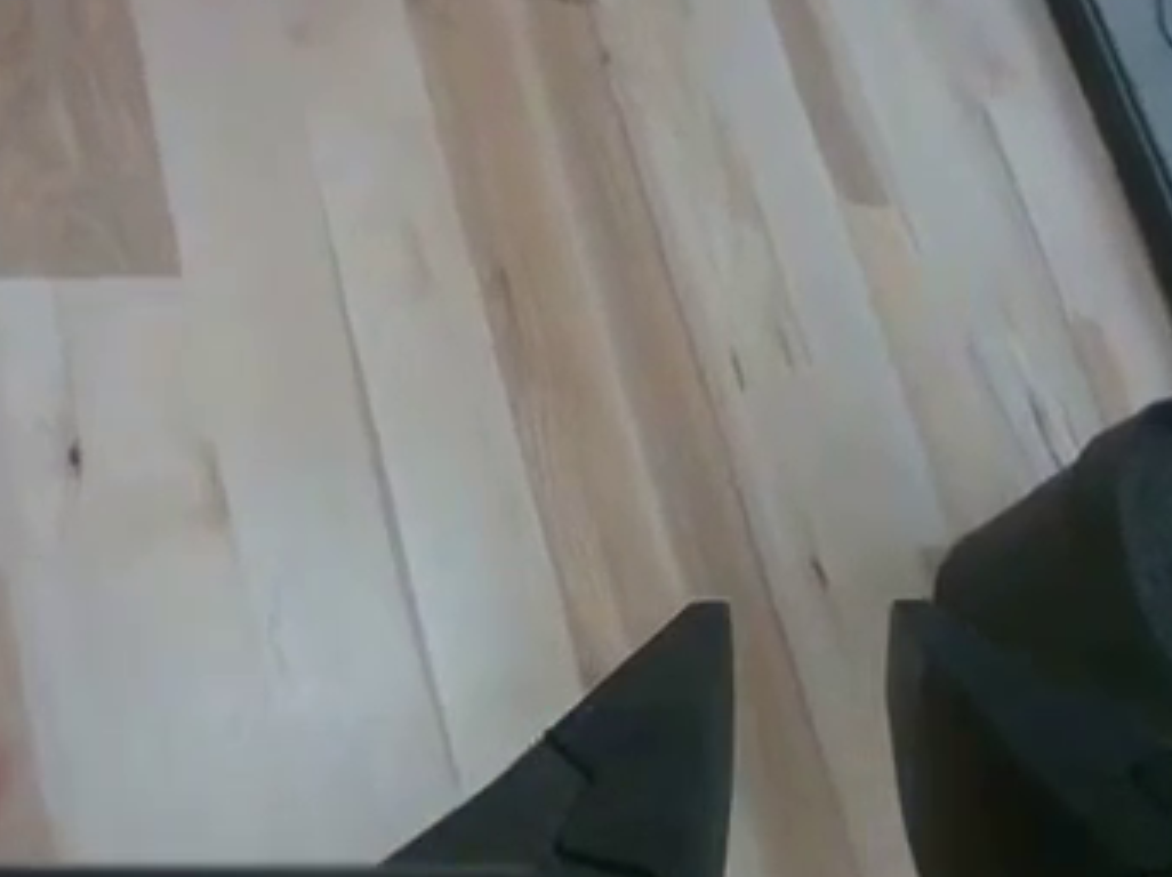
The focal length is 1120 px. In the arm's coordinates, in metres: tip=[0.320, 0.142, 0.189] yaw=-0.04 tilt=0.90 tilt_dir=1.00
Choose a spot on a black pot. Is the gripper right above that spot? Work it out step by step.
Black pot: at (1033, 577)
Spot straight below the gripper: (289, 797)
Error right in the image ~ 0.218 m
Error up in the image ~ 0.078 m
Image right, in the arm's axes = (cos(yaw), sin(yaw)) = (cos(-0.04), sin(-0.04)) = (0.999, -0.040)
Image up, in the arm's axes = (-sin(yaw), cos(yaw)) = (0.040, 0.999)
Move = error right * image right + error up * image up = 0.218 * (0.999, -0.040) + 0.078 * (0.040, 0.999) = (0.221, 0.069) m
Goal = tip + move = (0.320, 0.142) + (0.221, 0.069) = (0.541, 0.211) m
Length of the move = sqrt(0.221**2 + 0.069**2) = 0.232 m
Lined up (within 0.02 m)? 0.232 >= 0.02, so no
